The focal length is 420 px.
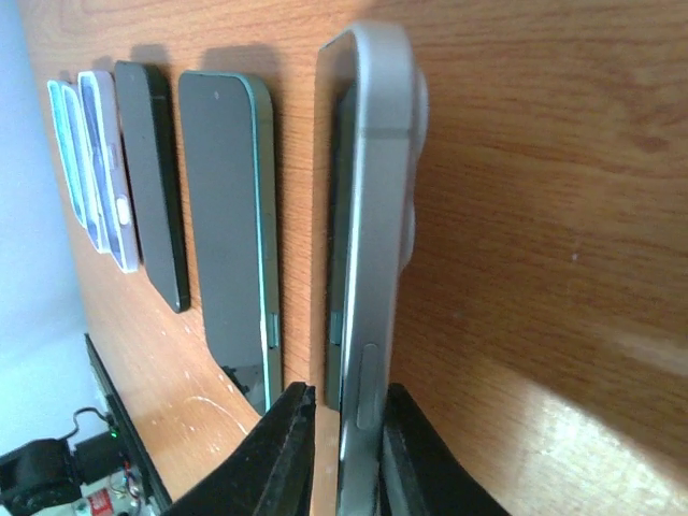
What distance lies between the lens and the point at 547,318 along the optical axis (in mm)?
84

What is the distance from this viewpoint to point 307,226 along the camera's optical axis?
0.472ft

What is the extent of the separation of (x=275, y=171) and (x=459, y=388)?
9.6 centimetres

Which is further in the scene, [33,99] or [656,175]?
[33,99]

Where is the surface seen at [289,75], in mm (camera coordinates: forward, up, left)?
(134, 57, 17)

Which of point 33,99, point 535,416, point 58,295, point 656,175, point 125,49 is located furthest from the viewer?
point 58,295

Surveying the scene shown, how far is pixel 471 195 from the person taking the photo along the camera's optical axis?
92 millimetres

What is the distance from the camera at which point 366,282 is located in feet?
0.235

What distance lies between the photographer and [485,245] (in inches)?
3.60

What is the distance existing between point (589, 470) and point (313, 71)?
0.398ft

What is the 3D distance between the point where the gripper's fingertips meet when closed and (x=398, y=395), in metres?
0.015

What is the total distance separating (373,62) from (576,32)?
0.035 m

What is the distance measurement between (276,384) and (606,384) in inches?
5.27

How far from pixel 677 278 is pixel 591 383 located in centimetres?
2.6

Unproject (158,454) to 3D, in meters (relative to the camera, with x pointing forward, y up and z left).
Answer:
(0.485, -0.231, 0.215)

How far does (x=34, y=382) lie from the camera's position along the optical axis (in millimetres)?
826

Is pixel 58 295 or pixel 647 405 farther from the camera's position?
pixel 58 295

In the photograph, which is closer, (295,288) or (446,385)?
(446,385)

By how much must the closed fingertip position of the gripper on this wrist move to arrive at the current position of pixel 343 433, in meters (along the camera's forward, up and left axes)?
(-0.016, -0.001, 0.002)

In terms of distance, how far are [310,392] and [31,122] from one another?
84.8 centimetres

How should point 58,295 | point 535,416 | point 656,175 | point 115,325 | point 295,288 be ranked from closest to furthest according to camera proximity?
point 656,175 < point 535,416 < point 295,288 < point 115,325 < point 58,295

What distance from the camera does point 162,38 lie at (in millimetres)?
208

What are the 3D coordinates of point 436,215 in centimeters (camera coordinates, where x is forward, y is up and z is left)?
(10.0, 1.0, -2.2)

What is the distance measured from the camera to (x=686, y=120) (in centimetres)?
6.1

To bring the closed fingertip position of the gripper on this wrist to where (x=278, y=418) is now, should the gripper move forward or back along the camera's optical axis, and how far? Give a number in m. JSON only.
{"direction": "back", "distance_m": 0.021}

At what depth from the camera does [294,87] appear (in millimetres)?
133

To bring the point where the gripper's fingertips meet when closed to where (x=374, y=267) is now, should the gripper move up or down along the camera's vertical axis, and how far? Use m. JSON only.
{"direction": "up", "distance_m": 0.031}
